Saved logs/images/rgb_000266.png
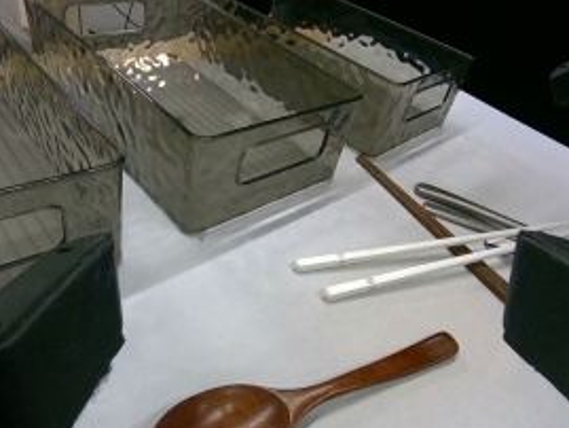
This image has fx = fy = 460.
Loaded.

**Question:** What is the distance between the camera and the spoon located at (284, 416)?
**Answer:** Somewhere near 8.3 inches.

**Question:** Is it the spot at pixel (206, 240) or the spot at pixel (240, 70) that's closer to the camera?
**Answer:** The spot at pixel (206, 240) is in front.

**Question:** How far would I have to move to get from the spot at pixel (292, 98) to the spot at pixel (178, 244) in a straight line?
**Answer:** roughly 7.0 inches

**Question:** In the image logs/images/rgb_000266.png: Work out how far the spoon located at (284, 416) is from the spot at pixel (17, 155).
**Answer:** About 10.3 inches, straight-line.

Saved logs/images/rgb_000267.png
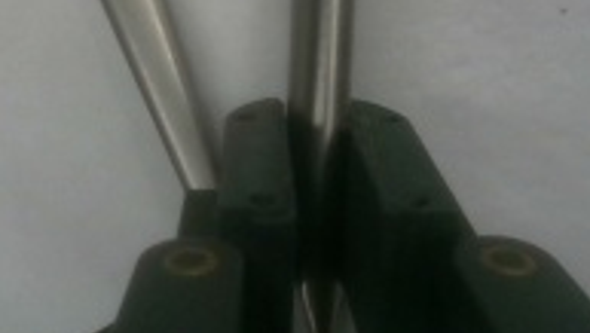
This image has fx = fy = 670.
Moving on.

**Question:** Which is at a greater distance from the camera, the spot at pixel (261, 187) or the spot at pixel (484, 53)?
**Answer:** My answer is the spot at pixel (484, 53).

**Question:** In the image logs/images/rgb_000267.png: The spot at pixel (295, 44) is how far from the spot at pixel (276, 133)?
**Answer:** ~0.8 inches

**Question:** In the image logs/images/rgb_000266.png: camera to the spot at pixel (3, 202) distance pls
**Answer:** The spot at pixel (3, 202) sits about 7.7 inches away.

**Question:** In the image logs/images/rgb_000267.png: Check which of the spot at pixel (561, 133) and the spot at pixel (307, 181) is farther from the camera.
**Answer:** the spot at pixel (561, 133)

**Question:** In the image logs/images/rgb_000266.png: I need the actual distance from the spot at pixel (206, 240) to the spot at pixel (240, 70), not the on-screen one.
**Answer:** Best guess: 8.3 inches.

